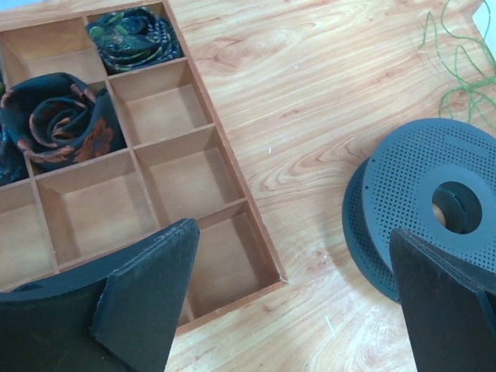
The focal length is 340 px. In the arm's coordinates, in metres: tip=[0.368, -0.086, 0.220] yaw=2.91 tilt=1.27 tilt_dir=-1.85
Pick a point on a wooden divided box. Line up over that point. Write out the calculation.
Wooden divided box: at (56, 235)
Going straight down, the gripper lands at: (266, 283)
Offset right in the image ~ -0.187 m
Offset up in the image ~ 0.030 m
Image right, in the arm's axes = (cos(yaw), sin(yaw)) = (cos(2.91), sin(2.91)) = (-0.973, 0.230)
Image up, in the arm's axes = (-sin(yaw), cos(yaw)) = (-0.230, -0.973)
Move = offset right * image right + offset up * image up = -0.187 * (-0.973, 0.230) + 0.030 * (-0.230, -0.973) = (0.175, -0.072) m
New position = tip + move = (0.368, -0.086) + (0.175, -0.072) = (0.543, -0.158) m
Length of the move = sqrt(0.175**2 + (-0.072)**2) = 0.189 m
Lined up before the move (within 0.02 m)? 0.189 >= 0.02, so no
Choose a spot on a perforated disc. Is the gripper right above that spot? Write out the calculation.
Perforated disc: at (439, 164)
Going straight down, the gripper lands at: (266, 283)
Offset right in the image ~ 0.168 m
Offset up in the image ~ 0.117 m
Image right, in the arm's axes = (cos(yaw), sin(yaw)) = (cos(2.91), sin(2.91)) = (-0.973, 0.230)
Image up, in the arm's axes = (-sin(yaw), cos(yaw)) = (-0.230, -0.973)
Move = offset right * image right + offset up * image up = 0.168 * (-0.973, 0.230) + 0.117 * (-0.230, -0.973) = (-0.190, -0.075) m
New position = tip + move = (0.368, -0.086) + (-0.190, -0.075) = (0.178, -0.161) m
Length of the move = sqrt((-0.190)**2 + (-0.075)**2) = 0.204 m
Lined up (within 0.02 m)? 0.204 >= 0.02, so no
